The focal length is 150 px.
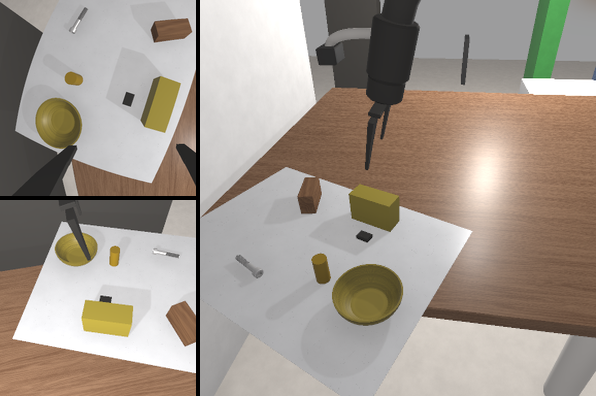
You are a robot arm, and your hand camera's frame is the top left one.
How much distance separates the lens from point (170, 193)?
0.351 metres

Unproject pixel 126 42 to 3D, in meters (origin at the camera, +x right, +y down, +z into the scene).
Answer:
(0.065, -0.134, 0.354)

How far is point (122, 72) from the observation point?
0.358m

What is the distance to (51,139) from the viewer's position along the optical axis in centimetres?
37.2

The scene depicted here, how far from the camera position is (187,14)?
0.323 metres

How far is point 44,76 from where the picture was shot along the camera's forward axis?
1.283ft

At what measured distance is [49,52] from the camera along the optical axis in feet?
1.268

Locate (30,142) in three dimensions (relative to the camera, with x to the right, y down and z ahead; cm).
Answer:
(-37.0, 23.5, 76.2)

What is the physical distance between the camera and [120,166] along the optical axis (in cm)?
36.9

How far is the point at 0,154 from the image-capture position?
0.525 metres

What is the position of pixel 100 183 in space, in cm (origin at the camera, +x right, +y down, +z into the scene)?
(-0.1, 23.4, 38.1)

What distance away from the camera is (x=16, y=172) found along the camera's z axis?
595 millimetres
